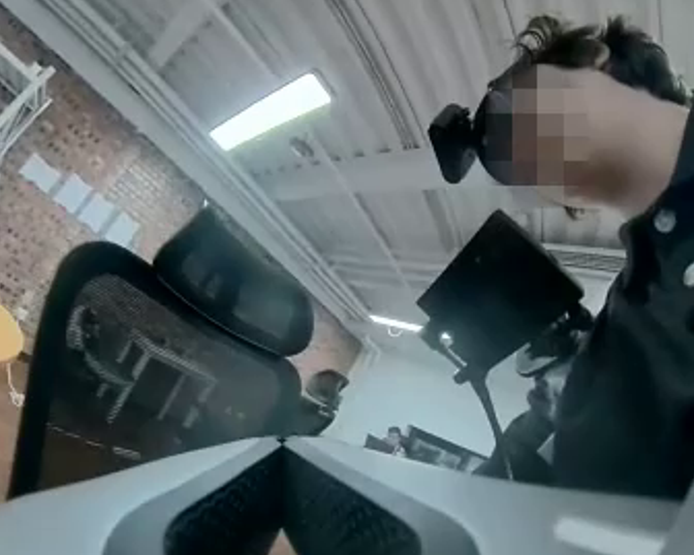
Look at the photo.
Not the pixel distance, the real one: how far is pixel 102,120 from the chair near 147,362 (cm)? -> approximately 299 cm
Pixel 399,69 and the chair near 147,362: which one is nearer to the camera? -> the chair near 147,362
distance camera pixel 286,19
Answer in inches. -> approximately 66 in
